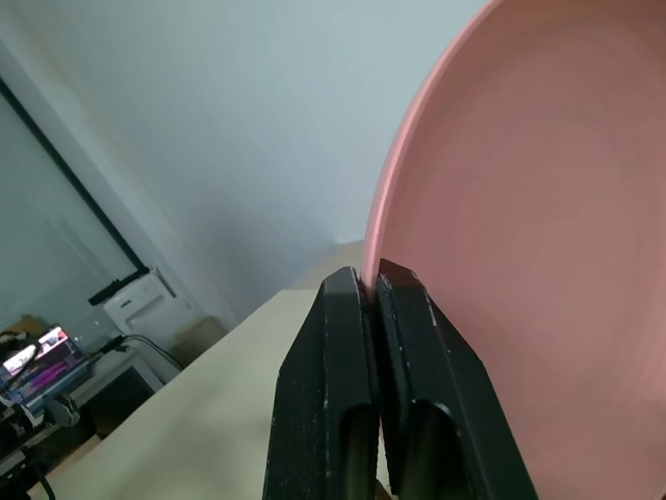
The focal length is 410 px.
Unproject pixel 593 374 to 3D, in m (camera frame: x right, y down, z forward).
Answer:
(0.099, 0.046, 0.152)

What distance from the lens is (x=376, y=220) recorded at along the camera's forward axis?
86mm

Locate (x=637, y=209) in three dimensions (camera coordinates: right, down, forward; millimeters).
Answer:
(115, -15, 151)

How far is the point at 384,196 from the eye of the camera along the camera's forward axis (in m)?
0.085

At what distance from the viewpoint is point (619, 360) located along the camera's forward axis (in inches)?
6.14

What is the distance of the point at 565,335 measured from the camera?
14.6cm

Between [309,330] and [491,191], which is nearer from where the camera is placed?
[309,330]

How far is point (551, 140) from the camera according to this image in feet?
0.434

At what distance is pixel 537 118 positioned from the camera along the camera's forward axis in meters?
0.127

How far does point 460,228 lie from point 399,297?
52mm

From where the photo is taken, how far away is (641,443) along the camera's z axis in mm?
148

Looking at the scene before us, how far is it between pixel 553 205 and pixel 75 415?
327mm

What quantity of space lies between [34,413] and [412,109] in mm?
378

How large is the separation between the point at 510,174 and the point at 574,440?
96mm

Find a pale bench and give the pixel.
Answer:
(208, 417)

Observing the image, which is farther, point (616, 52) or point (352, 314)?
point (616, 52)

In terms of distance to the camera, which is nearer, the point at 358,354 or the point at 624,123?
the point at 358,354

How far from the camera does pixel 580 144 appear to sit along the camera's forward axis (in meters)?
0.138

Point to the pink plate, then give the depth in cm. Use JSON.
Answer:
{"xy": [540, 208], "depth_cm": 13.3}
